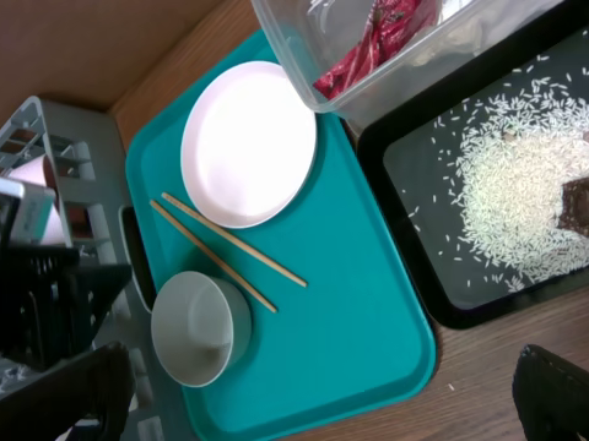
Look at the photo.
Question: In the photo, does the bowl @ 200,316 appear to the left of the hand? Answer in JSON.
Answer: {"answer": true}

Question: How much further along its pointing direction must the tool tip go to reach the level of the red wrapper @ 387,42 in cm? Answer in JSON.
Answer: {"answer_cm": 28.1}

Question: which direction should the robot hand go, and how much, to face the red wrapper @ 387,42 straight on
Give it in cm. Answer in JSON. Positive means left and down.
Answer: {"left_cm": -5.1, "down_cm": -6.8}

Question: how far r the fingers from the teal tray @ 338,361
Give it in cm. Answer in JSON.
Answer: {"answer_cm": 31.1}

